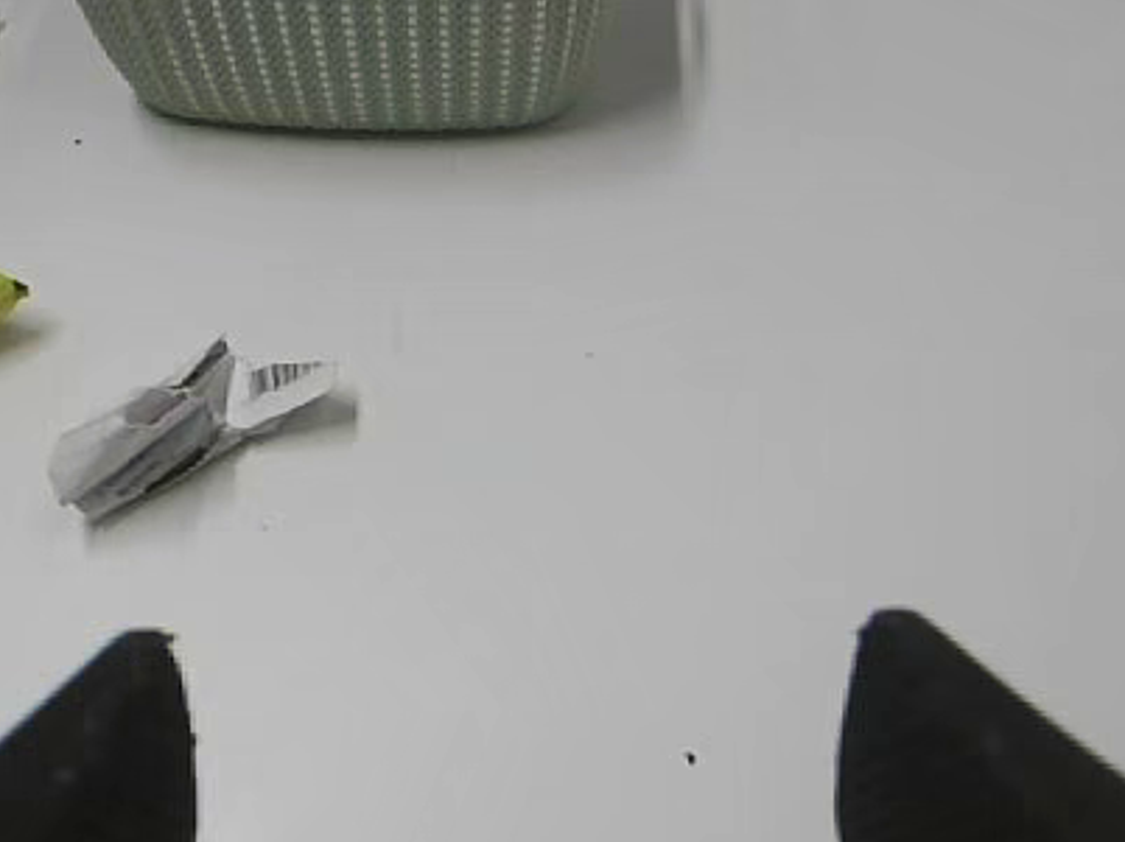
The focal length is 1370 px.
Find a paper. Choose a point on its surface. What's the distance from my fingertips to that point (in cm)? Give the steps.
Where the fingertips would meet: at (524, 723), depth ≈ 12.1 cm
Paper: at (172, 434), depth ≈ 39.8 cm
Forward = object depth − fingertip depth = 39.8 − 12.1 = 27.7 cm
Right of the fingertips ≈ -10.5 cm
Down from the fingertips ≈ -2.6 cm
Straight-line distance = √(forward² + right² + down²) = √(27.7² + (-10.5)² + (-2.6)²) = 29.7 cm
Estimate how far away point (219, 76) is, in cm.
49.0
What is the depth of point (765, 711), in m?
0.367
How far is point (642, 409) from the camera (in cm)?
43.2
